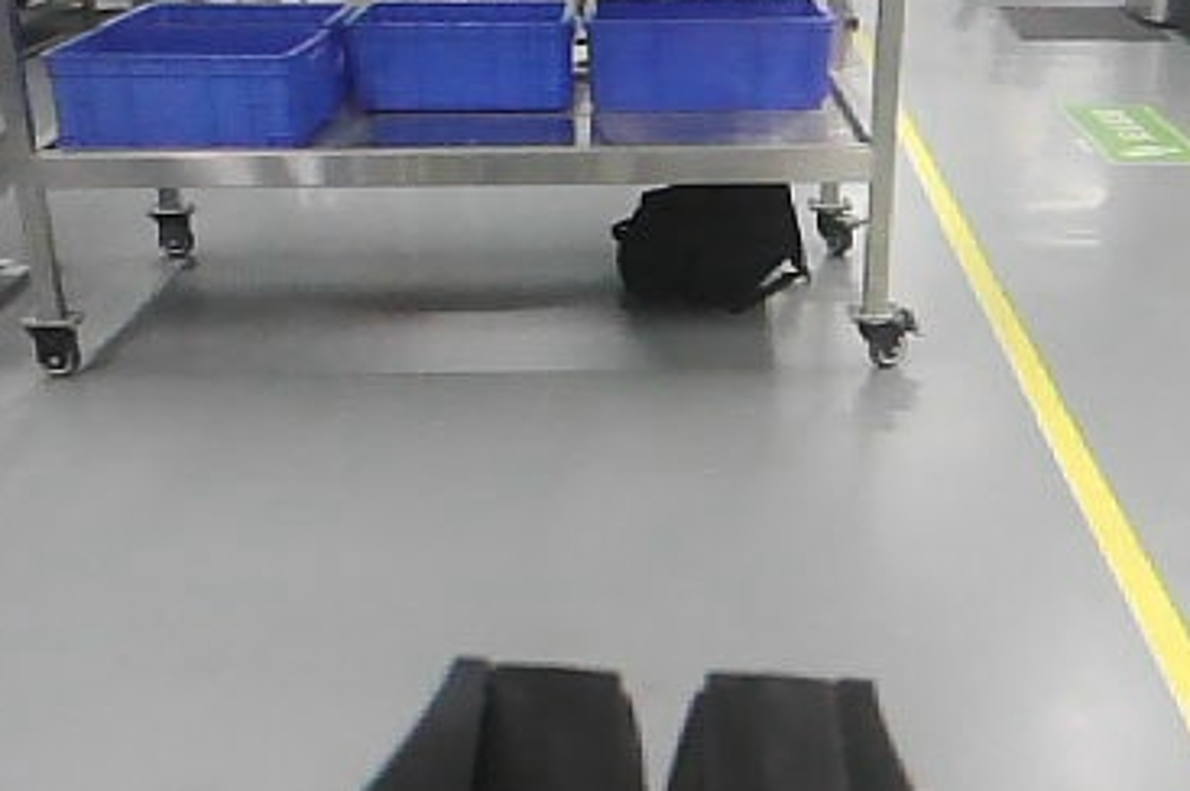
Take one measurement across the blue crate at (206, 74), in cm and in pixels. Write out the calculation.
True span ≈ 50.6 cm
Endpoints: (53, 77), (345, 72)
Apparent span = sqrt((345 - 53)^2 + (77 - 72)^2) = 292 px
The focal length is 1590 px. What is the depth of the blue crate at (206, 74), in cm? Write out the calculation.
Distance from the camera = focal length * true span / apparent span = 1590 * 50.6 / 292 = 275.5 cm
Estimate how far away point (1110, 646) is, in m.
1.884
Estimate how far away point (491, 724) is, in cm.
10.3
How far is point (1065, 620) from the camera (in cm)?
194.0
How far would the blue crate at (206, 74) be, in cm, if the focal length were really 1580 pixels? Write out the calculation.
Distance from the camera = focal length * true span / apparent span = 1580 * 50.6 / 292 = 273.8 cm
